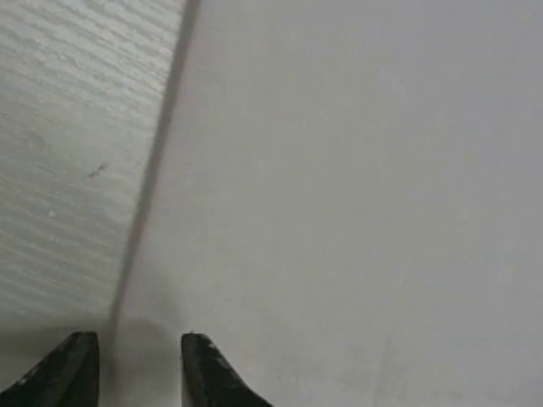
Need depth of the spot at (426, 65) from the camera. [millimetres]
around 189 millimetres
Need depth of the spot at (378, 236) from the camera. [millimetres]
around 191 millimetres
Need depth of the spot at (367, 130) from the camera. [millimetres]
around 182 millimetres
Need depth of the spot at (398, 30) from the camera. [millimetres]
around 181 millimetres
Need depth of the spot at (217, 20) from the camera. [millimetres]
around 151 millimetres
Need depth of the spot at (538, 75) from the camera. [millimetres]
around 215 millimetres
